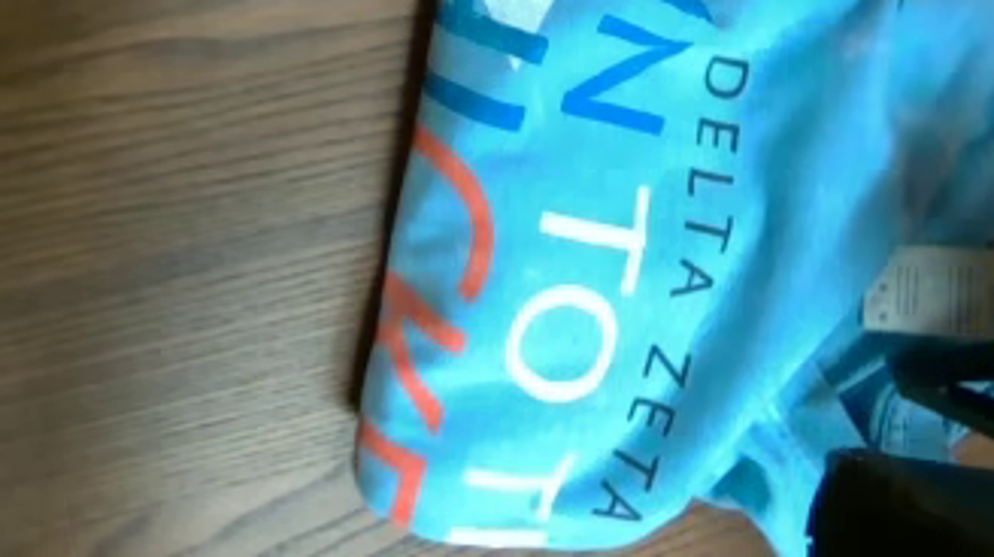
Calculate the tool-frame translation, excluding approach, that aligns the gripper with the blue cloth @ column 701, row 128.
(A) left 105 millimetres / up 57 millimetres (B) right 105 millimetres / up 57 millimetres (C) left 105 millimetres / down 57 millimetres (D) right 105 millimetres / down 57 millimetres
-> D
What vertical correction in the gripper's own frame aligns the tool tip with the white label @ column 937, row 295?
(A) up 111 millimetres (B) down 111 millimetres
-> B
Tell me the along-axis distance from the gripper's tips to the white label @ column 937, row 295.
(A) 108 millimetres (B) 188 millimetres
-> B
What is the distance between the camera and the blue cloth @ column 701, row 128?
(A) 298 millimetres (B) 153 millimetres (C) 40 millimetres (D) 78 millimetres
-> A
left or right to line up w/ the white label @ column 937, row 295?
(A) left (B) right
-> B
